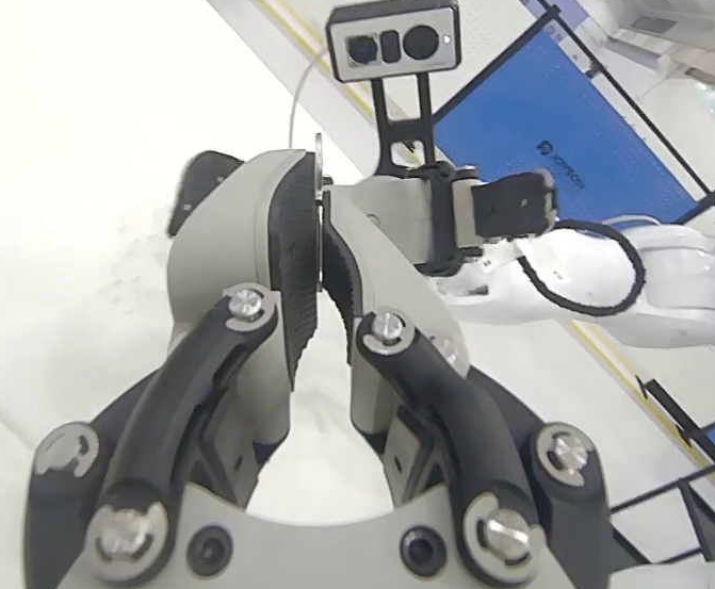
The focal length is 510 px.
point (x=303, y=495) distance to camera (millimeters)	362
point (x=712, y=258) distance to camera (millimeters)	446
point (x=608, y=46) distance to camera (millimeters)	5745
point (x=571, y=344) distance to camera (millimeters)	3314
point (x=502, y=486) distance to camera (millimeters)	72
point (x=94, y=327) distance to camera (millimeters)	295
